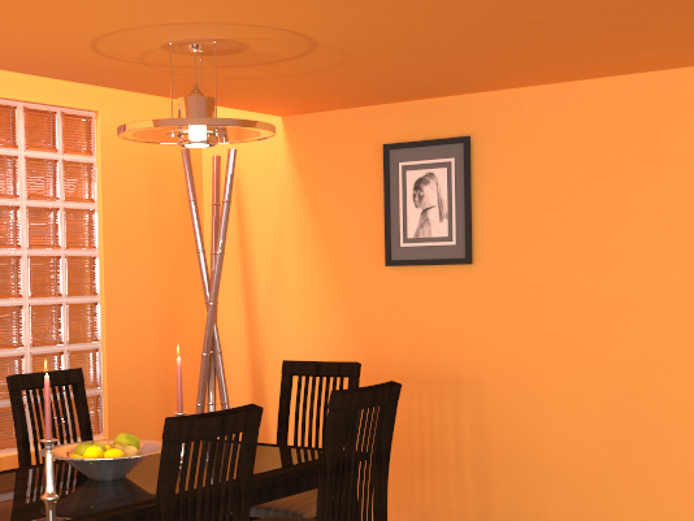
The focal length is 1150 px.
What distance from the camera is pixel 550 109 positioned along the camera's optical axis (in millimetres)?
3990

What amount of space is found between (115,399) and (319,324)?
844 millimetres

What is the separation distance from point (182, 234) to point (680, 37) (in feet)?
7.39

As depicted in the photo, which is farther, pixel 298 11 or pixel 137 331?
pixel 137 331

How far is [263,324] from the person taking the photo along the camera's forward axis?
184 inches

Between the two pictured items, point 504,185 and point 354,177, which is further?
point 354,177

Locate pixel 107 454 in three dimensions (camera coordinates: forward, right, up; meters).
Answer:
(2.80, -0.59, -0.48)

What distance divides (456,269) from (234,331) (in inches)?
42.3

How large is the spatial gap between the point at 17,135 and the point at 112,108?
48cm

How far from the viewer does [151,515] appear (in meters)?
2.50

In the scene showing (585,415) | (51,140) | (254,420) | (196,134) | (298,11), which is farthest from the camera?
(51,140)

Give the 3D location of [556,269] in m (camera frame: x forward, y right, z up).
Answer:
(3.97, 0.72, -0.03)

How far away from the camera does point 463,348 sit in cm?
417

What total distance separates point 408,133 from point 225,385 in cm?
120

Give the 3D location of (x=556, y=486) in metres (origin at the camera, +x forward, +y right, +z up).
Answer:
(3.97, 0.72, -0.78)

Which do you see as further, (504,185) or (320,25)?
(504,185)

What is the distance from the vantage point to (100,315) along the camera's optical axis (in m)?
4.36

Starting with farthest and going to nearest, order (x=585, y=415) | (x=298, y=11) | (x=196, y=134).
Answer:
(x=585, y=415), (x=196, y=134), (x=298, y=11)

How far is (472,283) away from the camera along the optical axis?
13.6ft

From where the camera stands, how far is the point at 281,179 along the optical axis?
4.63 meters

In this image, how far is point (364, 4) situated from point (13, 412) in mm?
1599

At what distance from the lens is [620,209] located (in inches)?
152

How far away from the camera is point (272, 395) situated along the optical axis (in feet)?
15.3
